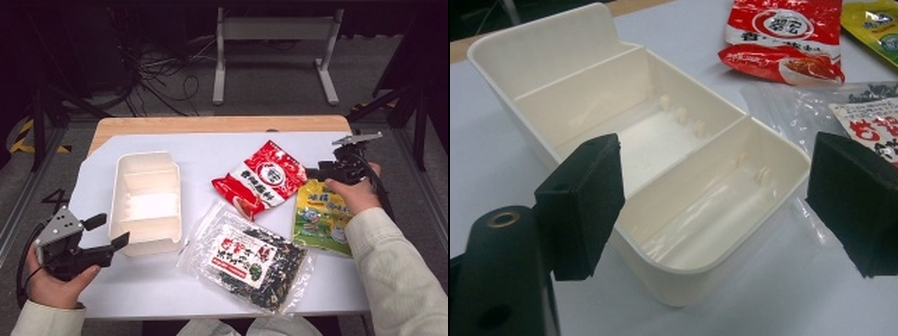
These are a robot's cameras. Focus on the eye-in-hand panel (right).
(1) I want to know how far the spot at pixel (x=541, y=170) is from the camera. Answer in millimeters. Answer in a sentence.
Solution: From where the picture was taken, the spot at pixel (x=541, y=170) is about 272 mm away.
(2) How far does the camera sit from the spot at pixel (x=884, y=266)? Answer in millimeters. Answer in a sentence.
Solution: In this image, the depth of the spot at pixel (x=884, y=266) is roughly 74 mm.
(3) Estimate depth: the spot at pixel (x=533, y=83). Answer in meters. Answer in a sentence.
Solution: The spot at pixel (x=533, y=83) is at a depth of 0.271 m.
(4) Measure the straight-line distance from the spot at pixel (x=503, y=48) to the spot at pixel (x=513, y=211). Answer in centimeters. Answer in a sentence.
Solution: A string stretched from the spot at pixel (x=503, y=48) to the spot at pixel (x=513, y=211) would measure 21.7 cm.
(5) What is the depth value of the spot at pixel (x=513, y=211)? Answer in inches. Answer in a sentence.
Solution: The range from the camera to the spot at pixel (x=513, y=211) is 3.0 in.
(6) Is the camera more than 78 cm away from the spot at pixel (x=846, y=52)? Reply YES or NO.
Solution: NO
